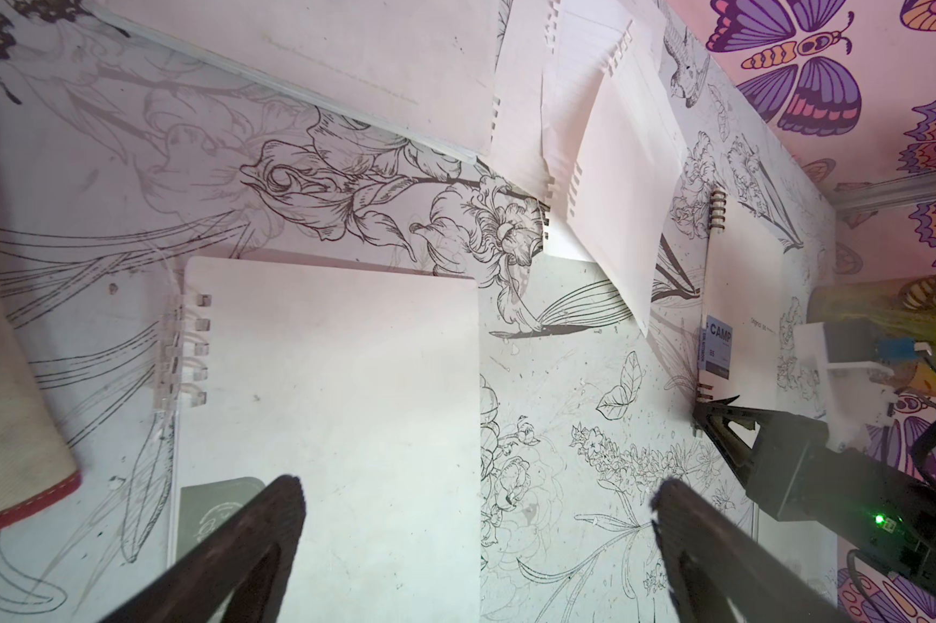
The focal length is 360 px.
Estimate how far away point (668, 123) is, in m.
0.367
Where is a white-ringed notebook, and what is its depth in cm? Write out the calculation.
Location: (328, 402)
Edges: (176, 439), (479, 440)
Apparent span = √((479 − 176)² + (440 − 439)²) = 303 px
Actual span ≈ 14.7 cm
Depth = focal length × actual span / apparent span = 360 × 14.7 / 303 = 17.5 cm
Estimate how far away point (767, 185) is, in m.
0.507
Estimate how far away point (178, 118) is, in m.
0.158
